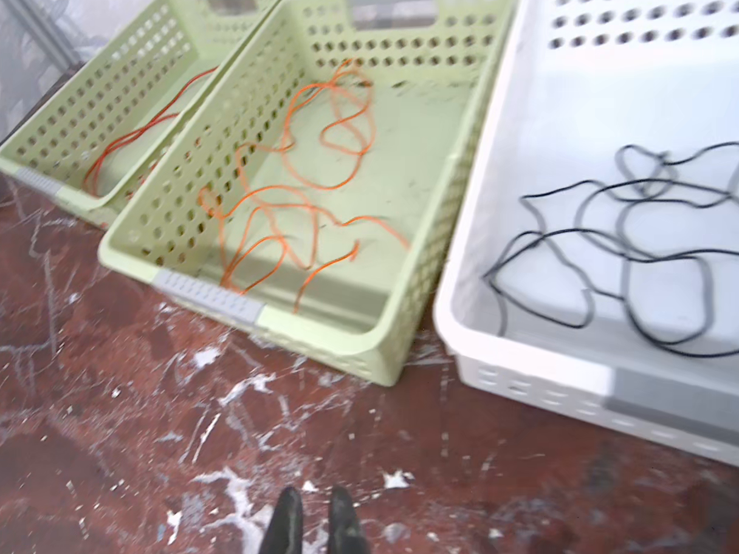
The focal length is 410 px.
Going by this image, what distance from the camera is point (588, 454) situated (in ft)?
0.74

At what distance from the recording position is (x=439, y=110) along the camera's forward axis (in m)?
0.37

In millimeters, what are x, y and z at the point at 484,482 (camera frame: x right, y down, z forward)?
(57, 100, 227)

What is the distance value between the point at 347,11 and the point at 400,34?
52mm

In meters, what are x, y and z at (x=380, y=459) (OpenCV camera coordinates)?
(0.004, 0.097, 0.239)

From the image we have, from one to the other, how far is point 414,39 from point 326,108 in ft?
0.32

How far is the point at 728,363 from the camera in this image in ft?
0.77

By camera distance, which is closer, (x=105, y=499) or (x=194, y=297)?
(x=194, y=297)

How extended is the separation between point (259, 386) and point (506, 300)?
169mm

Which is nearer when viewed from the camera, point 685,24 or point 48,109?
point 685,24

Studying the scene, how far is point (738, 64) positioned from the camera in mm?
324

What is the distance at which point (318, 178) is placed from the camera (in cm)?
35.9

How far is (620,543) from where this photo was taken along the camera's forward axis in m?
0.21

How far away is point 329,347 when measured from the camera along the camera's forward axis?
0.614ft

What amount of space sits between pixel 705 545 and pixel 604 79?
11.38 inches

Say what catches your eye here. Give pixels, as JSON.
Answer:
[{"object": "black cable", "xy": [660, 243]}, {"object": "red cable", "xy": [144, 134]}, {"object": "orange cable", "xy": [296, 198]}]

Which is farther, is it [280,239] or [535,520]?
[280,239]

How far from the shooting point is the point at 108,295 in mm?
346
